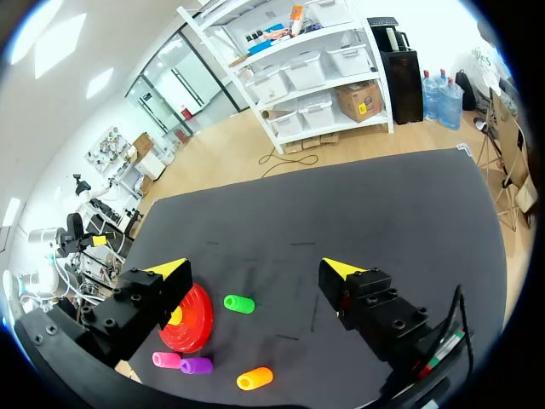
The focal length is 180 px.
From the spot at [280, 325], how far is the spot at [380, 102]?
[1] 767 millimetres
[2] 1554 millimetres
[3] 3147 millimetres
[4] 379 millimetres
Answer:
2
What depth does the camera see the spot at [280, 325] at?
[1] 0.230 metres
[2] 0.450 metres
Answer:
1
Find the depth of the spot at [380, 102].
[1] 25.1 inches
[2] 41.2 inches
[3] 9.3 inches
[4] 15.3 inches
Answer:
2
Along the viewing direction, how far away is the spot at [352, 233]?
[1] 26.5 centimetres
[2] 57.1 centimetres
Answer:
1
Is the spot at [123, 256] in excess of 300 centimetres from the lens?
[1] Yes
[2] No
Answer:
2
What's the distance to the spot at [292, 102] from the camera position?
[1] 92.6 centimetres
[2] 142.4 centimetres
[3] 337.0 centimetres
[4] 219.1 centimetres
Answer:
2
